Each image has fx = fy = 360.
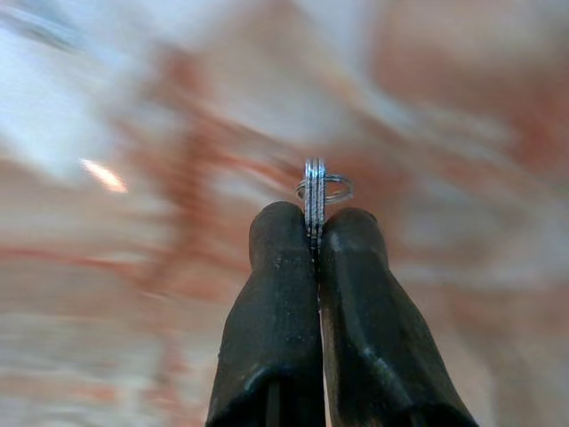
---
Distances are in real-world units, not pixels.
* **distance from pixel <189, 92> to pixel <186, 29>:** 1.8 cm
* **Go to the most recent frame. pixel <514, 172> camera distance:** 13.2 cm
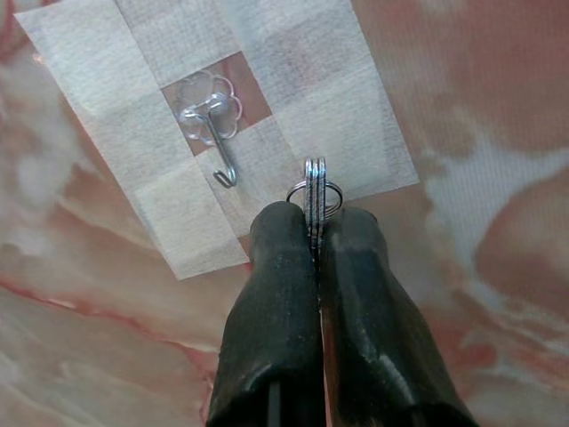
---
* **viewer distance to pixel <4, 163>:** 13.9 cm
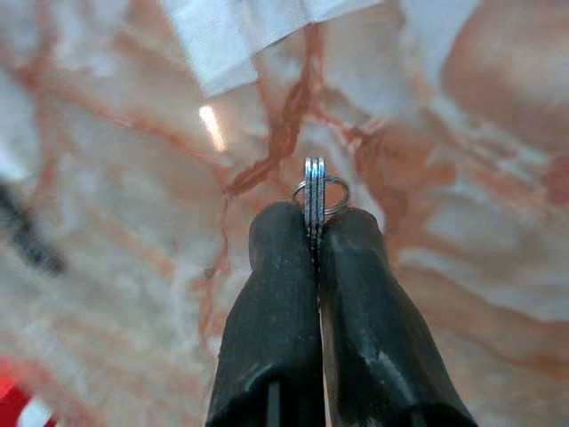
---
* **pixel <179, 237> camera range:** 25.5 cm
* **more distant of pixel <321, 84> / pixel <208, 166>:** Pixel <208, 166>
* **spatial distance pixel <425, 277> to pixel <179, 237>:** 16.5 cm
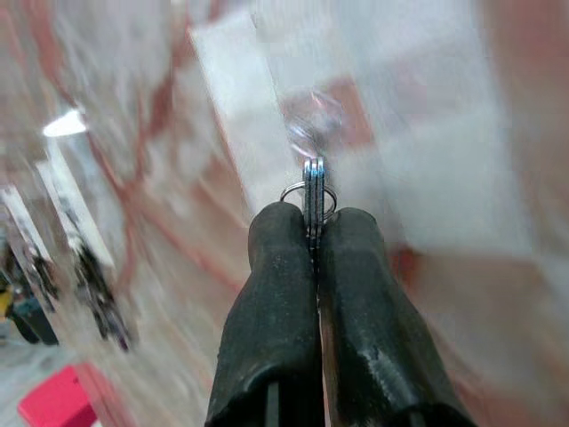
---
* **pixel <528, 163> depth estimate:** 7.9 cm
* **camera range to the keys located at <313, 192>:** 10.0 cm
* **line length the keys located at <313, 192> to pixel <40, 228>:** 41.6 cm
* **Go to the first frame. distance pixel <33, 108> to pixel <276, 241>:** 9.0 cm
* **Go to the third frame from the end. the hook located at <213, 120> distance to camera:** 11.8 cm
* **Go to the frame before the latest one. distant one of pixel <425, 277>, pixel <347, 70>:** Pixel <425, 277>
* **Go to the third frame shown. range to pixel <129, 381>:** 44.5 cm
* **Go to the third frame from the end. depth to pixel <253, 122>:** 11.6 cm
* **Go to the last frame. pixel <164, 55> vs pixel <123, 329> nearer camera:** Pixel <164, 55>
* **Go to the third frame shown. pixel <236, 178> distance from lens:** 20.7 cm
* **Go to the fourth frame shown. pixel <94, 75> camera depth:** 19.1 cm
